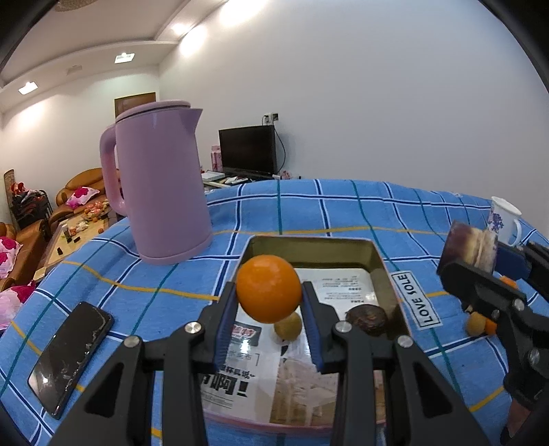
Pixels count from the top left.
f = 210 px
From where this photo was taken, how far away is the worktop @ x=326, y=213, in centimetres?
=> 35.8
For the point at x=175, y=65 and the dark brown fruit @ x=369, y=317, how much farther from the camera is the first, in centimetres?
=> 225.2
The point at x=296, y=334 is how far from the camera, in centimetres?
=> 16.8
the depth at the tin tray @ x=384, y=274, in centimetres?
=> 18.3
quick q: the point at x=242, y=327 under 8.1 centimetres from the cam?
=> no
